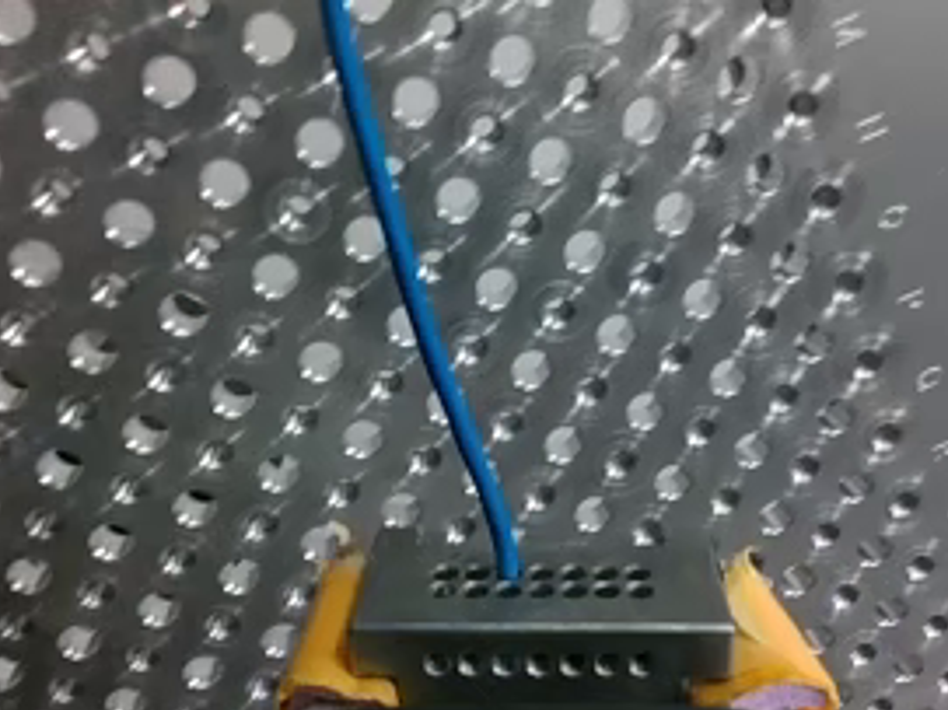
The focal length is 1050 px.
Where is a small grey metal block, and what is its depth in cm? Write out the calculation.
Location: (603, 631)
Endpoints: (355, 615), (729, 615)
Span in the image = 729 - 355 = 374 px
True span: about 4.0 cm
Depth = focal length * true span / span in the image = 1050 * 4.0 / 374 = 11.2 cm
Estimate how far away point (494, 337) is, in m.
0.22
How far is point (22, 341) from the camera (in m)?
0.21
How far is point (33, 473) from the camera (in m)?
0.22
